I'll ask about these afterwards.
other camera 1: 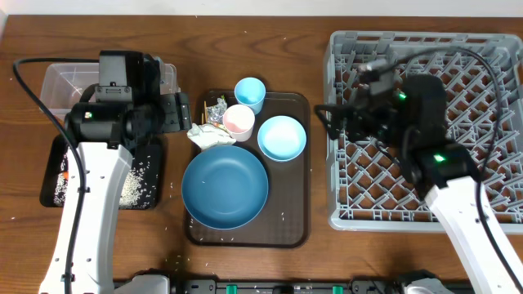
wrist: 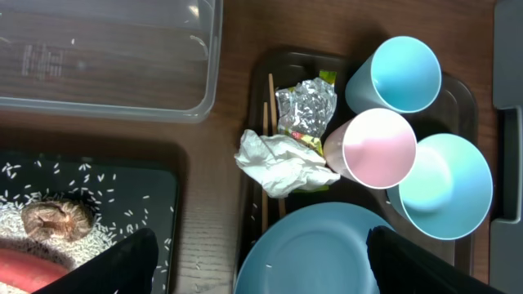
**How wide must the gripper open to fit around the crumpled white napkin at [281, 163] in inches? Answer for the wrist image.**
roughly 2.6 inches

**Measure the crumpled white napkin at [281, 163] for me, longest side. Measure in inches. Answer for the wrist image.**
roughly 3.9 inches

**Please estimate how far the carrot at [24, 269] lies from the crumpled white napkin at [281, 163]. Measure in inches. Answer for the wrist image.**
roughly 10.8 inches

